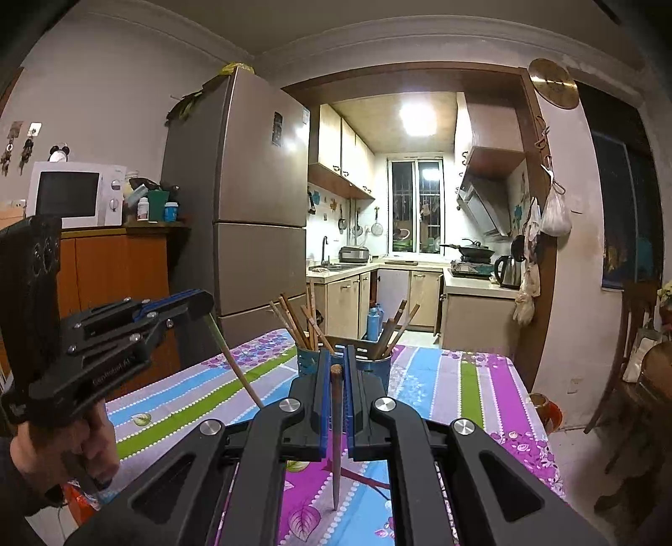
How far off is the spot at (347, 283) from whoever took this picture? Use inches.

84 in

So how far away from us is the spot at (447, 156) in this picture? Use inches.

115 in

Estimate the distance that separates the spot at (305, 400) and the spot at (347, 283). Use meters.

2.05 m

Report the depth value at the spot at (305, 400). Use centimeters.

9 cm

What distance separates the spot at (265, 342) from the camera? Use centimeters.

77 cm

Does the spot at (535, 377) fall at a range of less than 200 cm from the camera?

Yes

